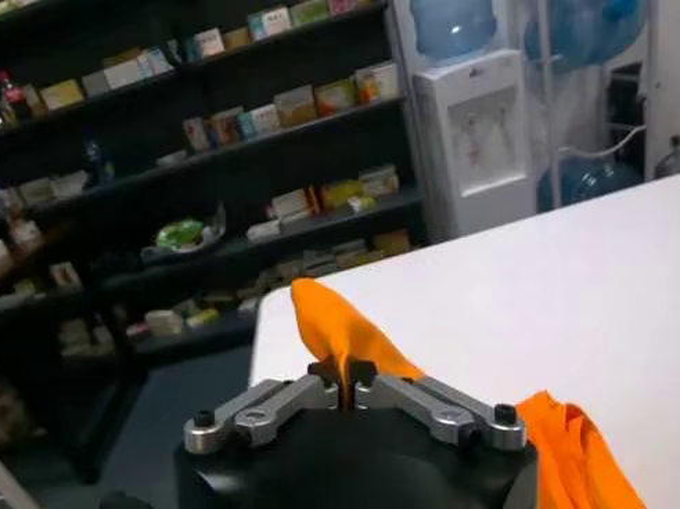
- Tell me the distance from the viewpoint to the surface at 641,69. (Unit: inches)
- I'd estimate 72.0 inches.
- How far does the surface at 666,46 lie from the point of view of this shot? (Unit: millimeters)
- Approximately 1847 millimeters.
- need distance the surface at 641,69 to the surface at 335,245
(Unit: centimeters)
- approx 140.0 centimeters
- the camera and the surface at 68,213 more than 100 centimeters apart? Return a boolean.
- true
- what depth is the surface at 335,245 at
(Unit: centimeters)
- 204.7 centimeters from the camera.
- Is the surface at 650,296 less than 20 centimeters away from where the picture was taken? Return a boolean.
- false
